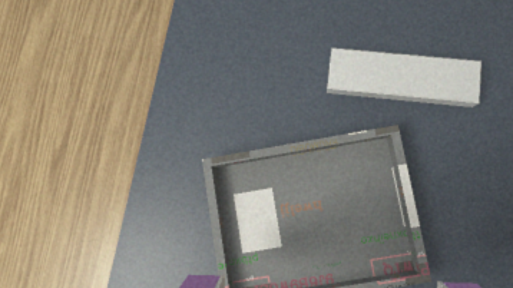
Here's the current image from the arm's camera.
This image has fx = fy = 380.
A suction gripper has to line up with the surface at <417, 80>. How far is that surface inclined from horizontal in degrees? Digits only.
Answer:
0
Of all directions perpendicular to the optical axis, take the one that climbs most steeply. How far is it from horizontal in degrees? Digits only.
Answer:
11
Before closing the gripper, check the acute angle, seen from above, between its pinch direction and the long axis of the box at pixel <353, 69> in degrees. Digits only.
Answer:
6
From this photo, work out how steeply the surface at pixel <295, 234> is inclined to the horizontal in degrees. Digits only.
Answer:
0
